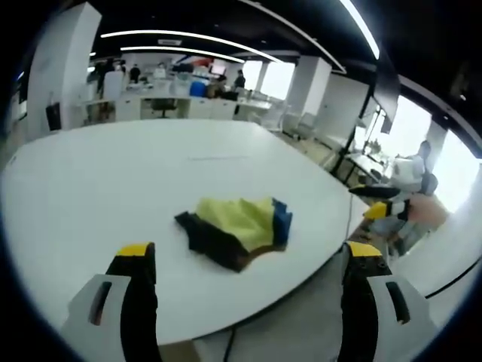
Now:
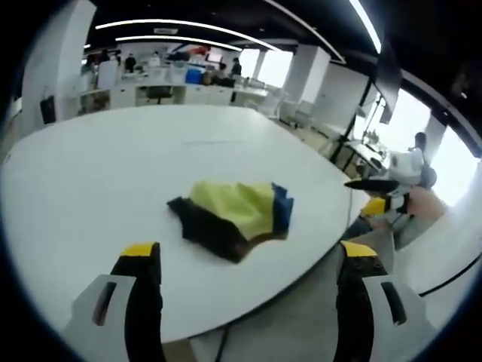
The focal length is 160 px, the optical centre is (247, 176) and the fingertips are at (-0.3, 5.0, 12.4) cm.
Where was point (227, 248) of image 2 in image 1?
[230, 259]
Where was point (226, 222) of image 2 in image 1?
[229, 235]
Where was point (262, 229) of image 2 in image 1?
[263, 242]
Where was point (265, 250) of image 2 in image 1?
[265, 261]
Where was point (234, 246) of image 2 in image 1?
[236, 257]
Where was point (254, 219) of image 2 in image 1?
[255, 232]
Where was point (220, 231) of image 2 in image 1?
[223, 244]
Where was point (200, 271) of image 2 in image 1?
[205, 279]
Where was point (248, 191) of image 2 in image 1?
[250, 207]
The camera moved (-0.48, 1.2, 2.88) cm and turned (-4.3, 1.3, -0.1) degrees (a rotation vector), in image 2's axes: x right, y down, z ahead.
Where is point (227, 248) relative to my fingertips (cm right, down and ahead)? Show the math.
In image 1: (230, 259)
Lens distortion: small
Corrected for the turn = (230, 259) rotated by (4.3, -1.3, 0.1) degrees = (227, 244)
Parallax in y = 244 − 248 = -4 px, too small to triangulate
Depth ≈ 28.1 cm
Right of the camera ≈ -3.8 cm
Down from the camera ≈ 13.7 cm
Offset = (right, down, depth) − fingertips = (-3.8, 13.7, 28.1) − (-0.3, 5.0, 12.4) = (-3.5, 8.7, 15.7) cm
If I closed now, would that point be between the fingertips? no
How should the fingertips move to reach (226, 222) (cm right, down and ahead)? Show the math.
In image 1: (229, 235)
Lens distortion: small
Corrected for the turn = (229, 235) rotated by (4.3, -1.3, 0.1) degrees = (226, 222)
Parallax in x = 226 − 226 = 0 px, too small to triangulate
Depth ≈ 28.0 cm
Right of the camera ≈ -3.8 cm
Down from the camera ≈ 8.2 cm
Offset = (right, down, depth) − fingertips = (-3.8, 8.2, 28.0) − (-0.3, 5.0, 12.4) = (-3.5, 3.2, 15.6) cm
If I closed now, would that point be between the fingertips? no
